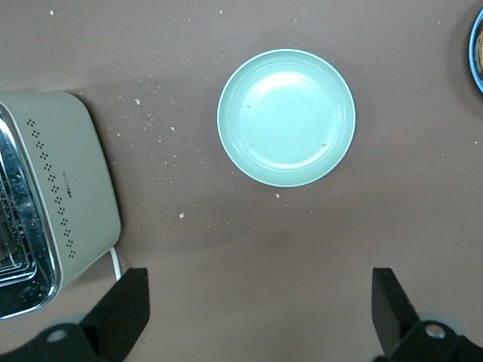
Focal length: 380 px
What's the range from the camera to the blue plate @ column 285, row 109?
A. 86.9 cm
B. 212.9 cm
C. 136.0 cm
D. 55.5 cm
D
sideways and vertical correction to aim the gripper at the blue plate @ column 285, row 109?
A. right 1.0 cm / up 6.1 cm
B. right 1.0 cm / down 6.1 cm
A
